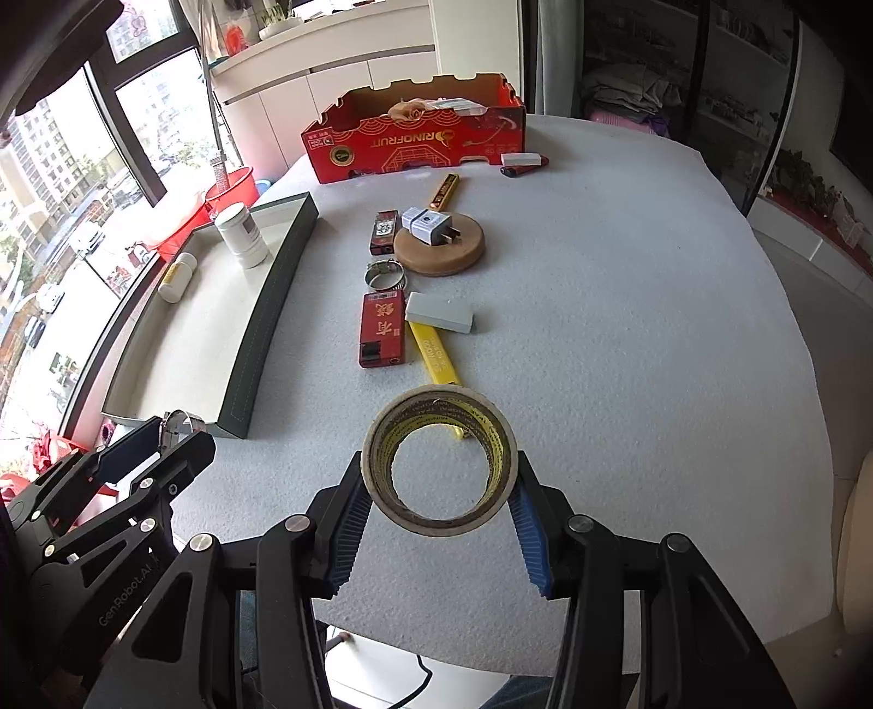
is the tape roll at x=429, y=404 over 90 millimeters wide No.
